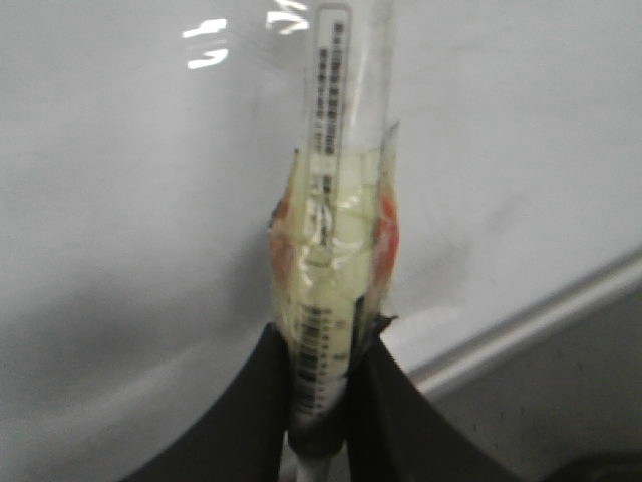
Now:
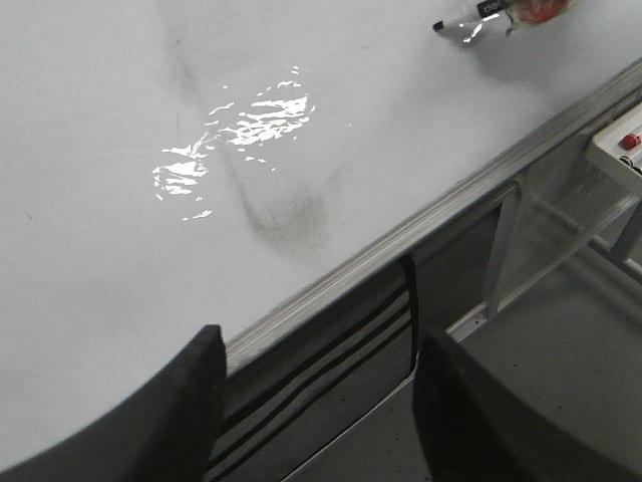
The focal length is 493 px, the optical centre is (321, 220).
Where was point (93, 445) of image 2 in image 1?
on the gripper
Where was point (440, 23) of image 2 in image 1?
out of view
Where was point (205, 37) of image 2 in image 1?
out of view
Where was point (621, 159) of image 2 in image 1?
out of view
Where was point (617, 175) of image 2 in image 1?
out of view
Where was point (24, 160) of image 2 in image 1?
out of view
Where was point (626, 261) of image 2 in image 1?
out of view
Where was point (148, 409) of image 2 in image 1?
on the gripper
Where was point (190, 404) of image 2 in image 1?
on the gripper
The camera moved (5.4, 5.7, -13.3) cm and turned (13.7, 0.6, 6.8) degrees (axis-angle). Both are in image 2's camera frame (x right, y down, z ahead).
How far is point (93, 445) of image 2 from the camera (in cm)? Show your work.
Match in image 1: it moves with the camera, so can't triangulate
Depth by eye ≈ 6.7 cm
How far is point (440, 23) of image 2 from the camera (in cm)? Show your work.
Match in image 1: out of view, so can't triangulate
Depth by eye ≈ 32.9 cm
